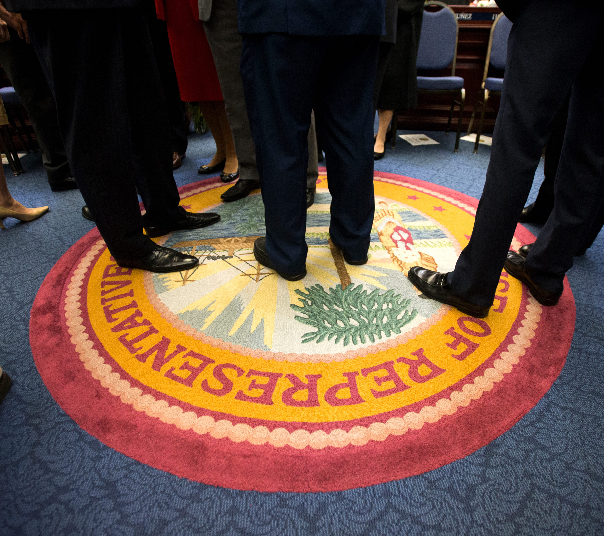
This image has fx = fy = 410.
Is the point at (99, 419) in front of the black leather shoe with buckle seen at (160, 261), as seen from the camera?
yes
Work out which of the white paper on floor seen at (418, 139) and the circular area rug seen at (296, 349) is closer to the camera.
circular area rug
Where along the depth axis is the black dress shoe seen at (443, 291), counting from the camera? In centimeters, please.
123.4
i need the depth for the point at (456, 351)
In centimeters, please.
109.3
closer one? the point at (54, 379) / the point at (204, 443)
point at (204, 443)
